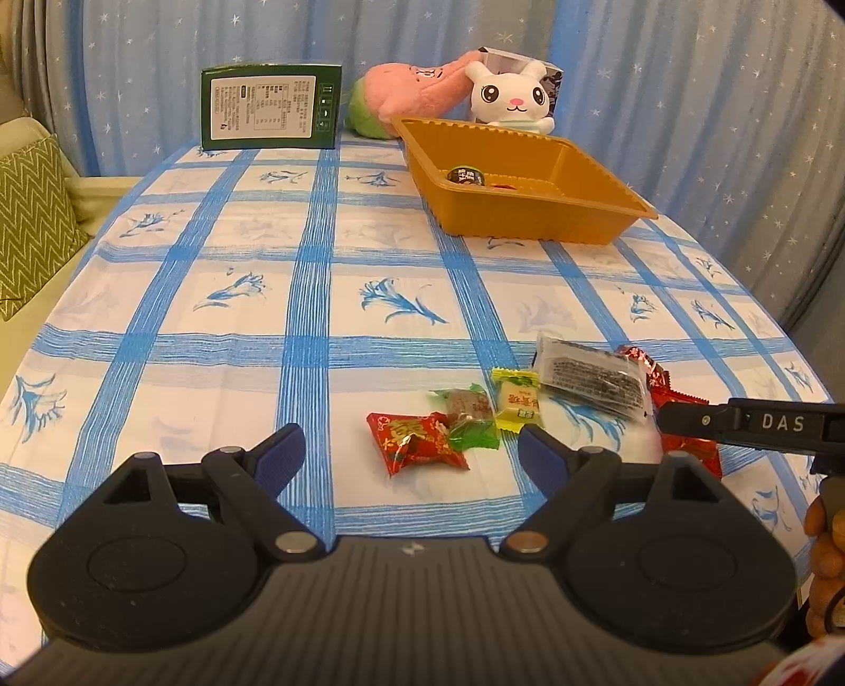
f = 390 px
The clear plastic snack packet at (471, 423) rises 0.6 in from the table.
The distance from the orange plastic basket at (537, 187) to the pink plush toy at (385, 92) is 10.9 in.
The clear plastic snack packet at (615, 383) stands 0.9 in high.
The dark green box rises 4.6 in from the table.
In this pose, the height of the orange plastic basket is 2.6 in.
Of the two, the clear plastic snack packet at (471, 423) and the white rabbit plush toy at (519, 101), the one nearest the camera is the clear plastic snack packet.
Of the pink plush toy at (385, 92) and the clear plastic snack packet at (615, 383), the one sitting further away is the pink plush toy.
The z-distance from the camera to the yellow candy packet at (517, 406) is 8.3 in.
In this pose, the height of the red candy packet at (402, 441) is 0.7 in.
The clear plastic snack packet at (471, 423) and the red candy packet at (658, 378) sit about 6.0 in from each other.
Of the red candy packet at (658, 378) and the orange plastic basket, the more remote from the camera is the orange plastic basket.
